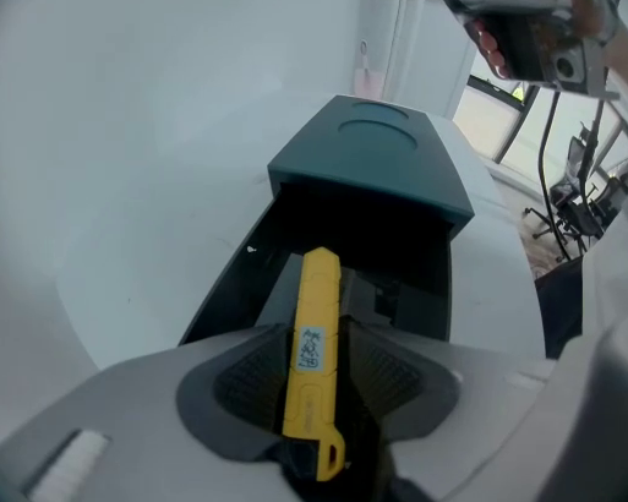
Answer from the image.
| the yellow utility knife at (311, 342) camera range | 0.09 m. |
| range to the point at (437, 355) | 0.05 m. |
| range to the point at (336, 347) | 0.09 m. |
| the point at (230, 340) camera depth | 0.07 m. |
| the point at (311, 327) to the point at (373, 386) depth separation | 0.03 m. |
